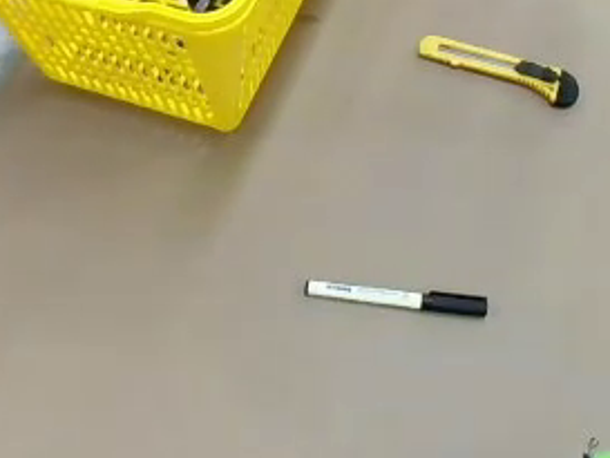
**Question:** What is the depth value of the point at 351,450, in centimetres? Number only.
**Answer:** 55.3

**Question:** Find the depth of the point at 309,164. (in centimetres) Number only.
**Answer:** 65.2

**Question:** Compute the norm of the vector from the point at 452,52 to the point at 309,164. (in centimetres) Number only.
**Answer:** 16.7

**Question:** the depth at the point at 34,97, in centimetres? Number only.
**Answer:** 68.8

